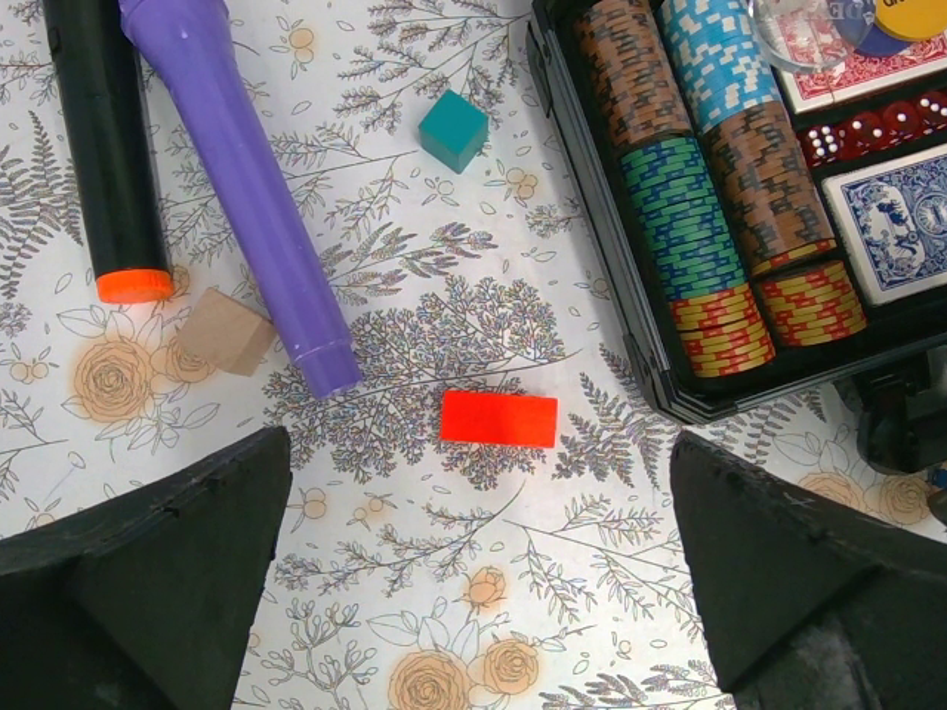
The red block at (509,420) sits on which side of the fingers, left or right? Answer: Going by the photo, right.
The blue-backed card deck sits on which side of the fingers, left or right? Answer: Going by the photo, right.
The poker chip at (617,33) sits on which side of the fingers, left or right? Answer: Going by the photo, right.
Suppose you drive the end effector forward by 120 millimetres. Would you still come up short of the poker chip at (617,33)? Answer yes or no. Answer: Yes
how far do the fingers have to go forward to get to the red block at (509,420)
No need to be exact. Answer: 92 millimetres or so.
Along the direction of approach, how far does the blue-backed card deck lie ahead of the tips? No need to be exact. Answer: Around 169 millimetres forward.
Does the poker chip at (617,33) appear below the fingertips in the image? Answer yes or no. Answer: No.
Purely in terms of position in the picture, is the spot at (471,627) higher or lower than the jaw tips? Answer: In the picture, the spot at (471,627) appears lower than the jaw tips.
